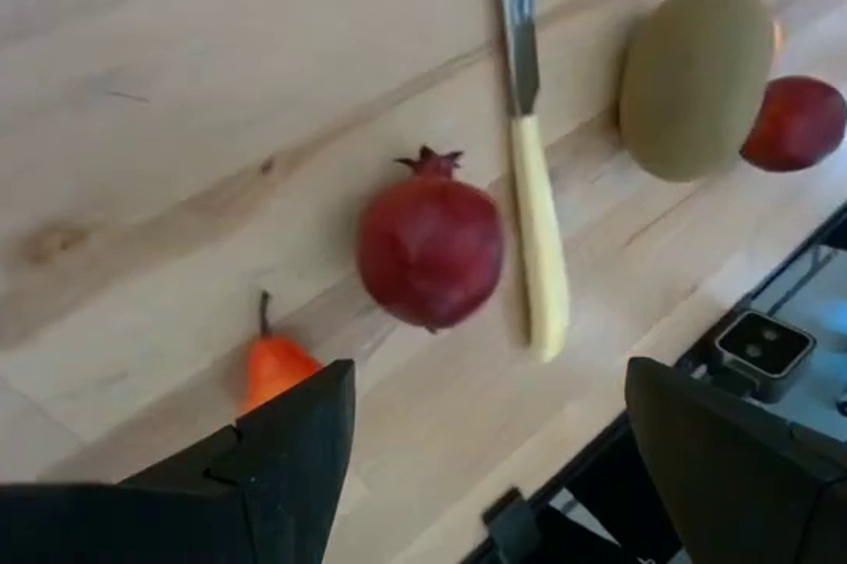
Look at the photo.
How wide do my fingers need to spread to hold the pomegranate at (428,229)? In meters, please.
0.044
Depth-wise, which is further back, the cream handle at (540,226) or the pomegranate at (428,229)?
cream handle
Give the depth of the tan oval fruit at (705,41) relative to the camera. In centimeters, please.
18.1
